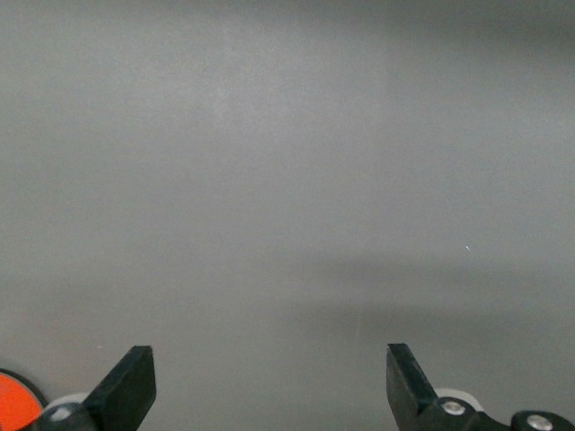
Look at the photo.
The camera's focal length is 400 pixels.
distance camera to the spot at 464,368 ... 22 inches
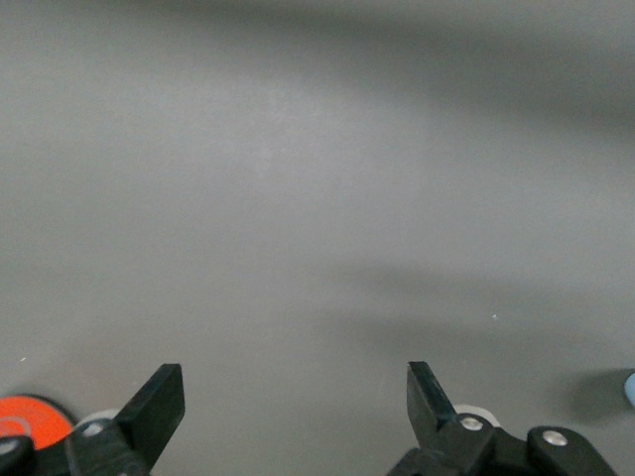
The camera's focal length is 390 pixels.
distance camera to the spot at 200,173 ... 21 inches
